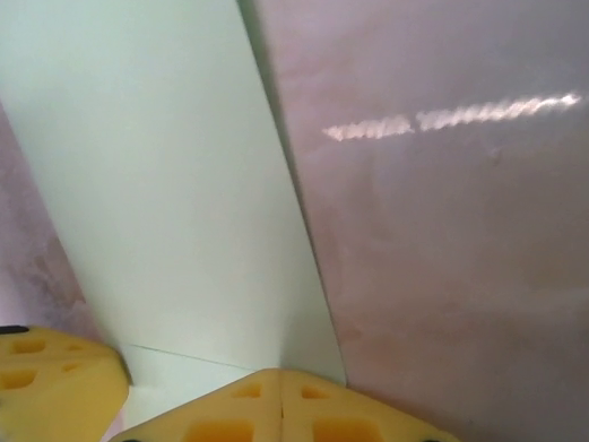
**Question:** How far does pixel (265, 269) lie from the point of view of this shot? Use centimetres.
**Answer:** I'd estimate 8.7 cm.

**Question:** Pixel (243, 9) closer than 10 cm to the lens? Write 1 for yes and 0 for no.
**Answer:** 1

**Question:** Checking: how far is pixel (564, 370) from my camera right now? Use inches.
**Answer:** That's 2.3 in.

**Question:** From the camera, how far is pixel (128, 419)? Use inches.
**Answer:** I'd estimate 5.9 in.

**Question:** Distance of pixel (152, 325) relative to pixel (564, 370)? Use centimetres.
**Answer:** Estimated: 9.7 cm.

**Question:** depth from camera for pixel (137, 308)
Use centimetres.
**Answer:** Somewhere near 12.3 cm.

